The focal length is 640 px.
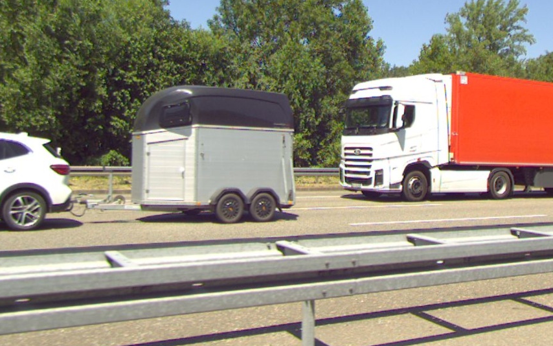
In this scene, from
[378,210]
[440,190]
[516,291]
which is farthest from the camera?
[440,190]

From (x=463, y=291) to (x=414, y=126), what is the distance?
1413 cm

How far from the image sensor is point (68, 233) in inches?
393

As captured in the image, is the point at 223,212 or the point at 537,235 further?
the point at 223,212

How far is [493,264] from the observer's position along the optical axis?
515 centimetres

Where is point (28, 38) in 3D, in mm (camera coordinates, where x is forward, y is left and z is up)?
(21456, 8320, 4330)

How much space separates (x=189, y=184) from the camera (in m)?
13.2

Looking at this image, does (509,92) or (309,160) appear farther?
(509,92)

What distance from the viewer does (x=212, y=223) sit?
1152 centimetres

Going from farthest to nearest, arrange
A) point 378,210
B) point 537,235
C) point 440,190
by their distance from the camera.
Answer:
point 440,190 > point 378,210 > point 537,235

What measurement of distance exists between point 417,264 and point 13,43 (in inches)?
850

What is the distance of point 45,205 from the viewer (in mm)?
11213

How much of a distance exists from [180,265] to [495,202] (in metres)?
15.7

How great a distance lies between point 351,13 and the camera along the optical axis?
33568 mm

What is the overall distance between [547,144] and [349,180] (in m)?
11.9

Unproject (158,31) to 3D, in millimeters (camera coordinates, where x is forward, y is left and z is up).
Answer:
(25662, 4754, 5488)

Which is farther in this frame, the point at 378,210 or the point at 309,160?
the point at 378,210

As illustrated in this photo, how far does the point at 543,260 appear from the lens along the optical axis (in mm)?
5451

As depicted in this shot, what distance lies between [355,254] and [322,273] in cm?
27

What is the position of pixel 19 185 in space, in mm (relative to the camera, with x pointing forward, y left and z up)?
(10943, 4362, -204)

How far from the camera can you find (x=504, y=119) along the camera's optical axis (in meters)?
21.8

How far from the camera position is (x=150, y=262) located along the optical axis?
3.69 m

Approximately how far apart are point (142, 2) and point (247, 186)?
15390mm
